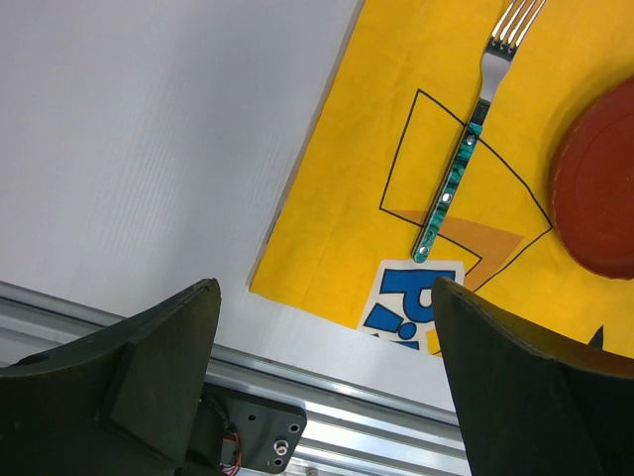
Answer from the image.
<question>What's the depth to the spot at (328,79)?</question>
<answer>0.273 m</answer>
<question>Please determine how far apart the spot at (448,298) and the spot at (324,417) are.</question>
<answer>0.276 m</answer>
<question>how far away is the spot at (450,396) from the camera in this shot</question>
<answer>0.373 m</answer>
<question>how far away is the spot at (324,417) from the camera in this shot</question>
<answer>0.359 m</answer>
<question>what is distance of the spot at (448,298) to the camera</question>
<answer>0.129 m</answer>
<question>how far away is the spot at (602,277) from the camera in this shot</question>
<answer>0.352 m</answer>
